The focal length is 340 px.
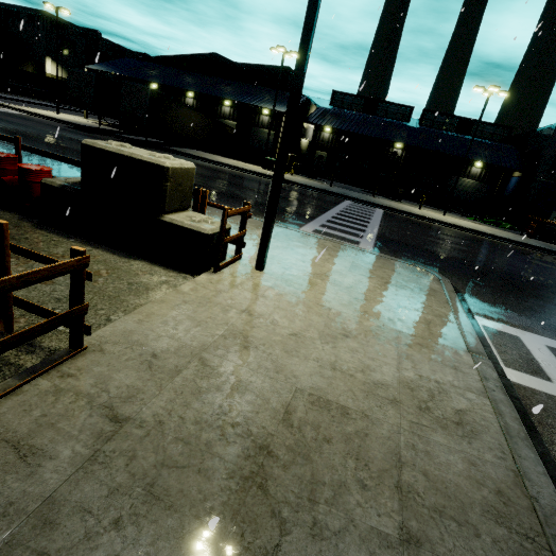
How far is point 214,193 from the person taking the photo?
627 inches

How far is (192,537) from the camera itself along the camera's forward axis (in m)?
2.44

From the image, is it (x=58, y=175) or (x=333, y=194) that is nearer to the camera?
(x=58, y=175)

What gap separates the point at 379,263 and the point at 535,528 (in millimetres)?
7406

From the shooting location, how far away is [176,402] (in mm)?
3517

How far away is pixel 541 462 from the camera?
3678 mm

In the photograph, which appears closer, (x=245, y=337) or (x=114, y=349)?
(x=114, y=349)

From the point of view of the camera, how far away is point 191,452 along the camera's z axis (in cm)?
303

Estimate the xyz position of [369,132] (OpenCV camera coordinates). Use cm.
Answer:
(1035, -1641, 3695)

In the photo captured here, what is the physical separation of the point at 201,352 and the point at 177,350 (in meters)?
0.28

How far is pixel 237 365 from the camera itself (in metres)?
4.24

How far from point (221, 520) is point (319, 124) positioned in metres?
39.9

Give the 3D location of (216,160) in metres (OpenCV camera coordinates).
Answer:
(-5.01, -9.81, 28.25)

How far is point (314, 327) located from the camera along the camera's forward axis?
5510 millimetres

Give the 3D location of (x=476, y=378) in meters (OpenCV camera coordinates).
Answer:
(3.04, 1.52, 5.06)

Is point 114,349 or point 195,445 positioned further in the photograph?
point 114,349

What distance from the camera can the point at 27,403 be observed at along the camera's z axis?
10.4ft

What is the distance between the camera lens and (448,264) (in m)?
12.8

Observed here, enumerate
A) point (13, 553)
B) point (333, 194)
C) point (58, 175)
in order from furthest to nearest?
point (333, 194) → point (58, 175) → point (13, 553)

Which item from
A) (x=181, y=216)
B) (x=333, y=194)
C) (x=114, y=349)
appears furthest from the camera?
(x=333, y=194)

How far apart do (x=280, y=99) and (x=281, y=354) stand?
36.7m

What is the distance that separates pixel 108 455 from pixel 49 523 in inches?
21.6

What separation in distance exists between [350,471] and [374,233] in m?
13.2
